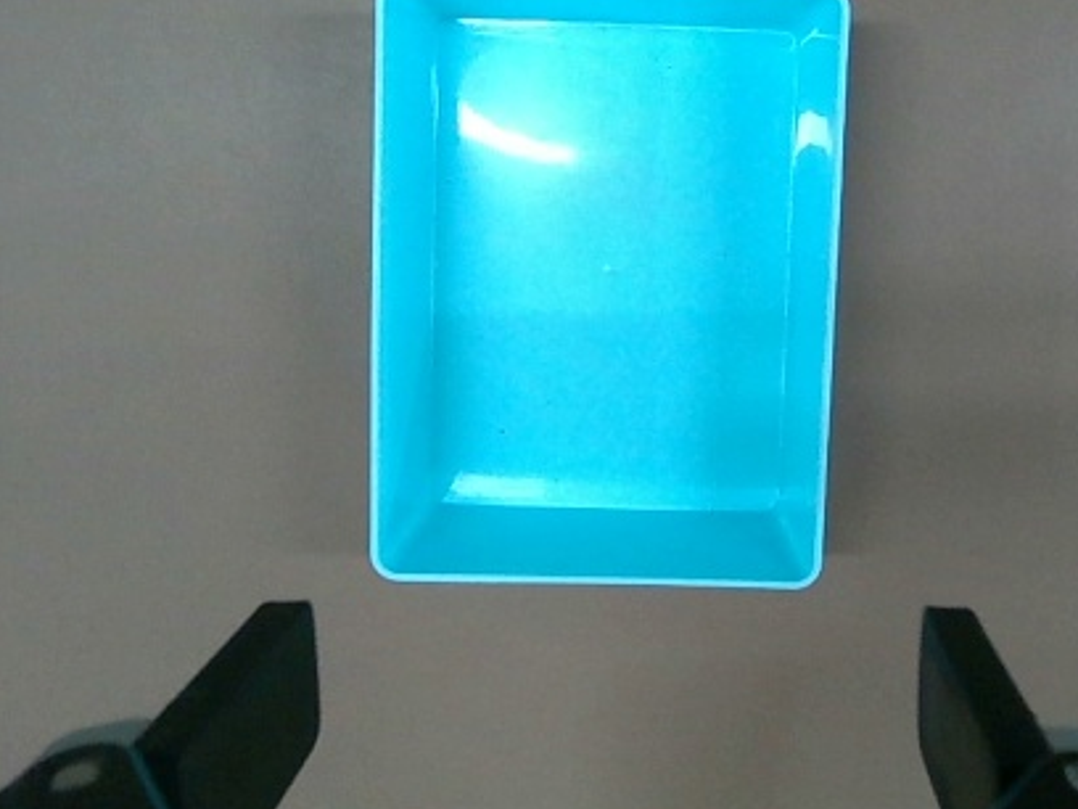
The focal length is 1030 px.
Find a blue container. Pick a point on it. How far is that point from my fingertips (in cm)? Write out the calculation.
Where the fingertips would meet: at (617, 665), depth ≈ 16.4 cm
Blue container: at (611, 149), depth ≈ 62.9 cm
Ahead = object depth - fingertip depth = 62.9 - 16.4 = 46.5 cm
Right of the fingertips ≈ -3.3 cm
Down from the fingertips ≈ -14.1 cm
Straight-line distance = sqrt(ahead^2 + right^2 + down^2) = sqrt(46.5^2 + (-3.3)^2 + (-14.1)^2) = 48.7 cm
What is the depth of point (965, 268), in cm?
64.3
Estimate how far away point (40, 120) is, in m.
0.612
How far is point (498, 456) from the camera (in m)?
0.643
